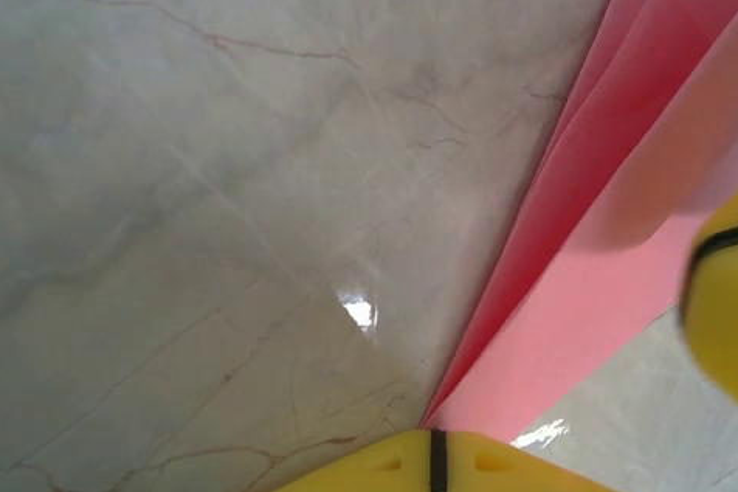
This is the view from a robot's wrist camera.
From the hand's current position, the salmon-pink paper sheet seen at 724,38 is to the right.
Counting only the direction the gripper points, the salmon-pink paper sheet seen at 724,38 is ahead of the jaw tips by 2.0 inches.
